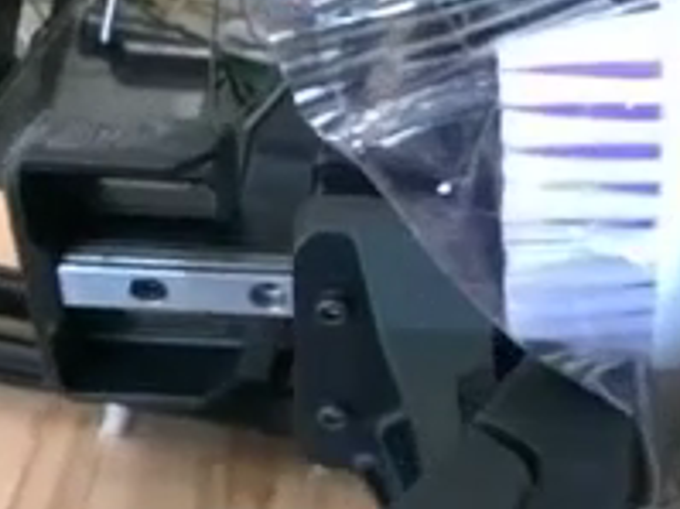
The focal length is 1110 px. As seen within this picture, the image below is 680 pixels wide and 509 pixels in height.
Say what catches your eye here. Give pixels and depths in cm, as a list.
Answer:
- wrapped toothbrush [609,169]: 8.1 cm

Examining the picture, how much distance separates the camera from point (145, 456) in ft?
1.89

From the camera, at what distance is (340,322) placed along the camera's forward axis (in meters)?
0.18

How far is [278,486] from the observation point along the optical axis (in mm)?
577

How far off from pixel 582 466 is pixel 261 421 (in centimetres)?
55.8

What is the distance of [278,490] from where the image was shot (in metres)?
0.57

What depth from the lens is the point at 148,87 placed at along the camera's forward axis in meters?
2.62

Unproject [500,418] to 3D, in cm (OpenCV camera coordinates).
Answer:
(1.1, 1.1, 7.7)

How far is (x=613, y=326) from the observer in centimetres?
8.4

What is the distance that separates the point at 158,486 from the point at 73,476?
39mm

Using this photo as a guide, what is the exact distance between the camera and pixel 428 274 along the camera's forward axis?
0.17 meters

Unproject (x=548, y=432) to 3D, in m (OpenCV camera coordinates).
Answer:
(0.014, 0.012, 0.074)

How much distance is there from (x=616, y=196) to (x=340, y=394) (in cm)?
11.7

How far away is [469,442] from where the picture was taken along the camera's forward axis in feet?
0.24
